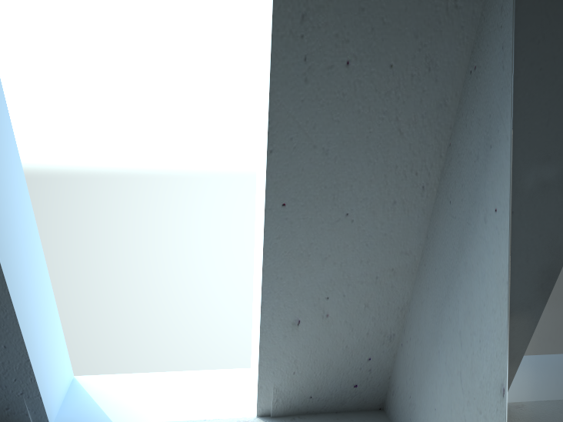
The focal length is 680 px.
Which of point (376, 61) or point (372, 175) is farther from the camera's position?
point (372, 175)

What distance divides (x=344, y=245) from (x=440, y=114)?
0.45 meters

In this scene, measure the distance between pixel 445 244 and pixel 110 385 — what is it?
1.45 m

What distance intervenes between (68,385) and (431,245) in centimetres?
147

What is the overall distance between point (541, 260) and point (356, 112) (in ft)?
1.91

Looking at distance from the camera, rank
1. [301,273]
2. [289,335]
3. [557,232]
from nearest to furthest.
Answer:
[557,232]
[301,273]
[289,335]

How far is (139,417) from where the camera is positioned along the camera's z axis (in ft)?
7.55

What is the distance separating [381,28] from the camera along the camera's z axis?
4.71 ft

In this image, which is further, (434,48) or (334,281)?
(334,281)

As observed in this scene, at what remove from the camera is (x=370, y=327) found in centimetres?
205

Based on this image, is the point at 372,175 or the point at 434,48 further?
the point at 372,175

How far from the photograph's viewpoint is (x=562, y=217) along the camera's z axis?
108cm

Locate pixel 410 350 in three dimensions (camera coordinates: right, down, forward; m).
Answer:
(0.38, 0.41, 1.99)

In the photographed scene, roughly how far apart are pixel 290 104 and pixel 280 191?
243 millimetres

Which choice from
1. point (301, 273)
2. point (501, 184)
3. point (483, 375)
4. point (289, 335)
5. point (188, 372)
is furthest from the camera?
point (188, 372)

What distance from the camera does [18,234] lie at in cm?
193

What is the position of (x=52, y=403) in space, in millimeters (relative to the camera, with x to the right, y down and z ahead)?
(-748, 633, 2266)

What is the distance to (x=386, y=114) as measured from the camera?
5.15ft

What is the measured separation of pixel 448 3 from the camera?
141cm

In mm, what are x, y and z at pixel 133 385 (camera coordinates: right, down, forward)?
(-542, 641, 2520)

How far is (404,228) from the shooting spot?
1.80 m

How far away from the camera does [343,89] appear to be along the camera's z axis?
1522mm

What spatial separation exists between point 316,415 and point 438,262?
33.4 inches
